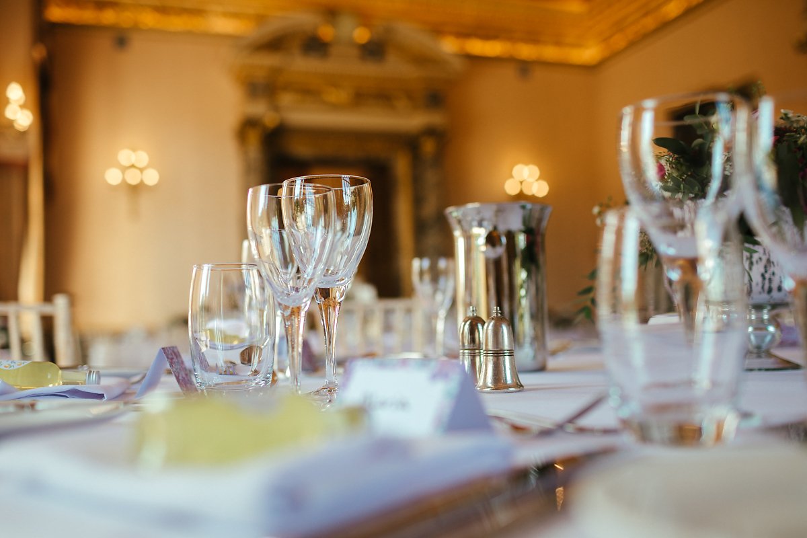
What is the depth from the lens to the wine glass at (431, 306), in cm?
145.5
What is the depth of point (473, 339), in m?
0.784
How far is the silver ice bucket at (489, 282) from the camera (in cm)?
97.6
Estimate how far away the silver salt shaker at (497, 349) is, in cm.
76.7
